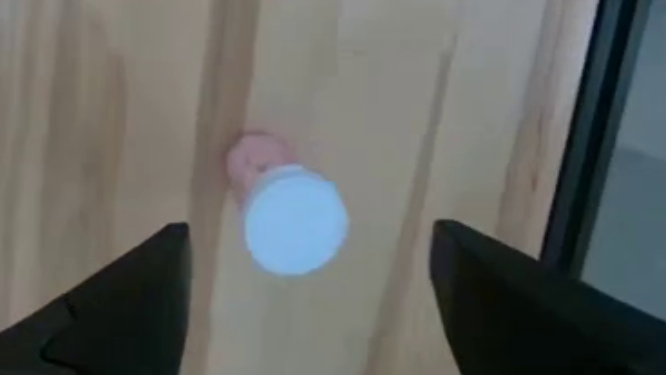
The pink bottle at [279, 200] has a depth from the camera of 0.148 m.
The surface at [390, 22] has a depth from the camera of 0.212 m.
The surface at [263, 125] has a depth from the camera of 0.208 m.
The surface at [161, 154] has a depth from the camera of 0.199 m.
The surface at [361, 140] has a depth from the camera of 0.222 m.
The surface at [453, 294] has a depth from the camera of 0.101 m.
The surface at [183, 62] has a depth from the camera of 0.192 m.
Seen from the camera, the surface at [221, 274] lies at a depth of 0.220 m.
